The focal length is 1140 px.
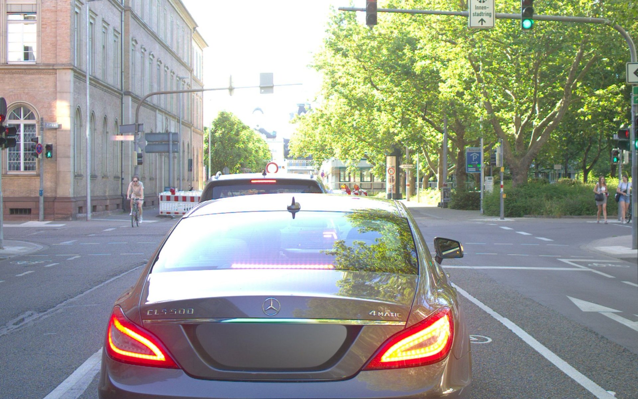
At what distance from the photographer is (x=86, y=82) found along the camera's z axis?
4549 centimetres

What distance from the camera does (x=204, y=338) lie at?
5.06 m

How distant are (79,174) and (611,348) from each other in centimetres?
3576

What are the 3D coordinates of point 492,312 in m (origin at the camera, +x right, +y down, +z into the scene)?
(2.09, 1.38, 13.57)

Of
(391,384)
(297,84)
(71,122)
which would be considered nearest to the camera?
(391,384)

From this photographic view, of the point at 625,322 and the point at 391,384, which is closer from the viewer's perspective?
the point at 391,384

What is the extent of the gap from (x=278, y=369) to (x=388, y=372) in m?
0.48

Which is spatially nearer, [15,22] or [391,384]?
[391,384]

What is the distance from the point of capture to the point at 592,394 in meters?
8.34

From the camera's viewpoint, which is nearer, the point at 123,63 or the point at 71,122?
the point at 71,122

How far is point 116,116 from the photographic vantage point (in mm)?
52454

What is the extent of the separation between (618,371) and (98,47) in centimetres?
3766

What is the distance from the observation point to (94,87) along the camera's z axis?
4698 centimetres

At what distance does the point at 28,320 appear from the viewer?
13041mm

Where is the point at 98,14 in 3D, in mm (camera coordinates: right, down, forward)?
(-8557, -7041, 44607)

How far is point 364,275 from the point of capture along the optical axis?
5.36 metres

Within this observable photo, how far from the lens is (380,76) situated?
7141cm

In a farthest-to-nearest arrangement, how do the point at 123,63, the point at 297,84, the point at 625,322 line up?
the point at 123,63 → the point at 297,84 → the point at 625,322

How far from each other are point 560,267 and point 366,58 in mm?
51797

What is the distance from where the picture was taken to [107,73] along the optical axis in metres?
50.0

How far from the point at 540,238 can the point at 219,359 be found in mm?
27082

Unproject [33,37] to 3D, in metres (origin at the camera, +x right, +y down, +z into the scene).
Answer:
(-11.09, -6.13, 44.57)

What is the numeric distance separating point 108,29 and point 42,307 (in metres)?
37.3
